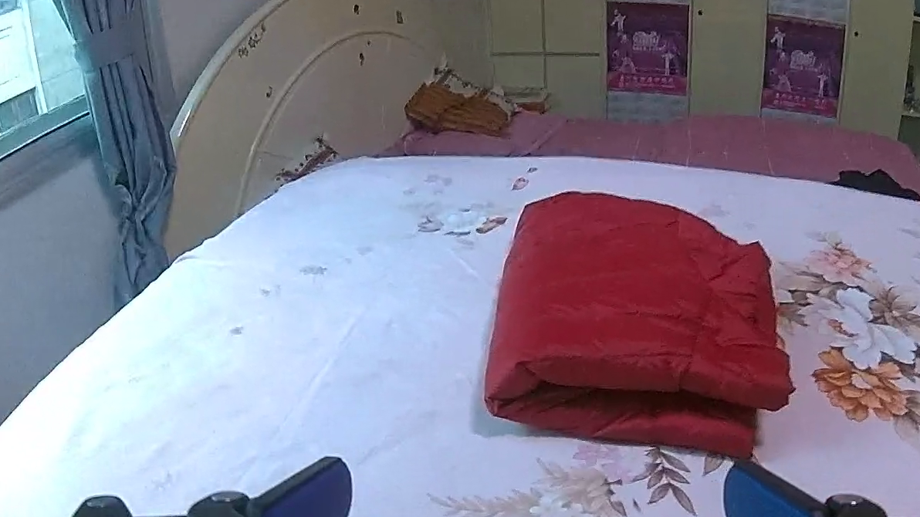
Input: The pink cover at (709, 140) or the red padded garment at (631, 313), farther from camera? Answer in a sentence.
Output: Measured from the camera, the farther of the pink cover at (709, 140) and the red padded garment at (631, 313) is the pink cover.
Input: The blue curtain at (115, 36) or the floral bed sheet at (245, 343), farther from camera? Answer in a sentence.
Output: Measured from the camera, the farther of the blue curtain at (115, 36) and the floral bed sheet at (245, 343) is the blue curtain.
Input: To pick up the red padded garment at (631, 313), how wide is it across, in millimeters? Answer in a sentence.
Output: Measured across, the red padded garment at (631, 313) comes to 245 millimeters.
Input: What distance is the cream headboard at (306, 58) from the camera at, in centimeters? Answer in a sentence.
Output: From where the picture was taken, the cream headboard at (306, 58) is about 128.9 centimeters away.
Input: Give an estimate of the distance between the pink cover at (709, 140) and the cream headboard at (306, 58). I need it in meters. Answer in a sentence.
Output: The pink cover at (709, 140) and the cream headboard at (306, 58) are 1.291 meters apart.
